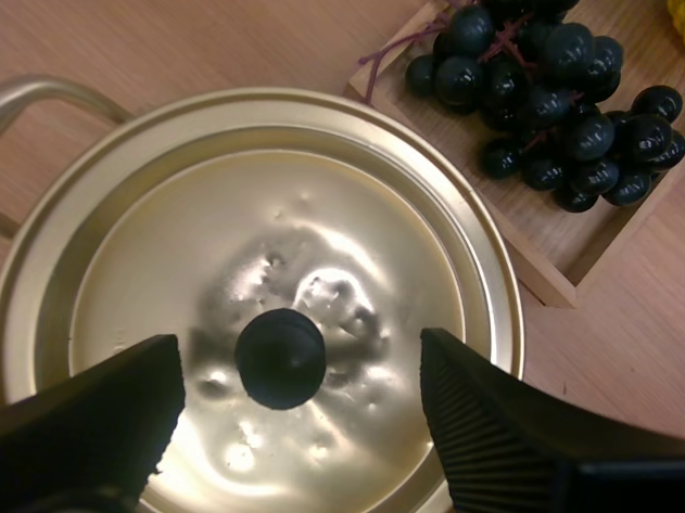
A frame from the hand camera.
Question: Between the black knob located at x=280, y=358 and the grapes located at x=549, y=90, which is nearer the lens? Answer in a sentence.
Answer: In the comparison between the grapes located at x=549, y=90 and the black knob located at x=280, y=358, the closer to the camera is the black knob.

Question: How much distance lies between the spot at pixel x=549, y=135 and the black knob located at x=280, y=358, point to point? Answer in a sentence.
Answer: The distance separating the spot at pixel x=549, y=135 and the black knob located at x=280, y=358 is roughly 6.6 inches.

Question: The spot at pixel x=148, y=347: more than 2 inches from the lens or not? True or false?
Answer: True.

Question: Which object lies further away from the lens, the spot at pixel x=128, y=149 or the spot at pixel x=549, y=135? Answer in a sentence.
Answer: Between the spot at pixel x=128, y=149 and the spot at pixel x=549, y=135, the one lying at greater depth is the spot at pixel x=549, y=135.

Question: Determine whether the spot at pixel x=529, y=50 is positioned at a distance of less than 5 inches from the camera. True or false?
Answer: False.

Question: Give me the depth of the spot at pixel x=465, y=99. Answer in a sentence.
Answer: The z-distance from the camera to the spot at pixel x=465, y=99 is 7.4 inches.

